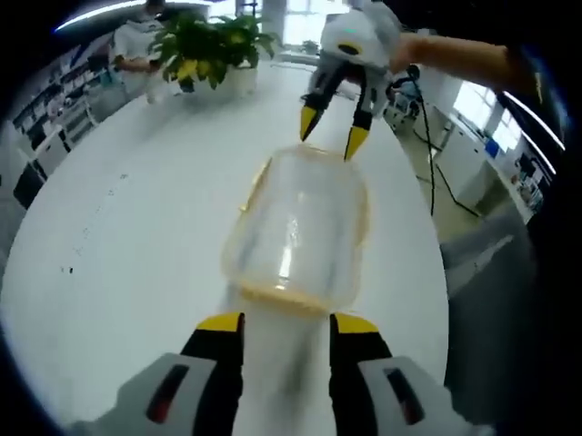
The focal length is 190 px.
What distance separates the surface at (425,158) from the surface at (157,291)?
333.3 cm
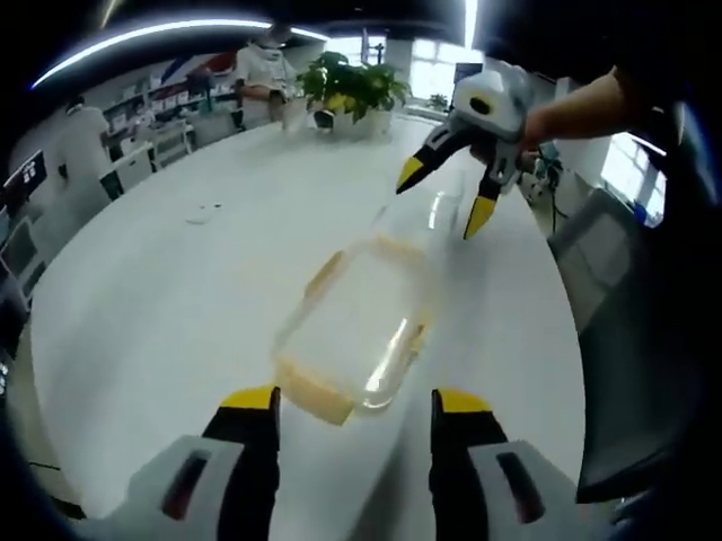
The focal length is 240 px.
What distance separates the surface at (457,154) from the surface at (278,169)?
59.8 cm
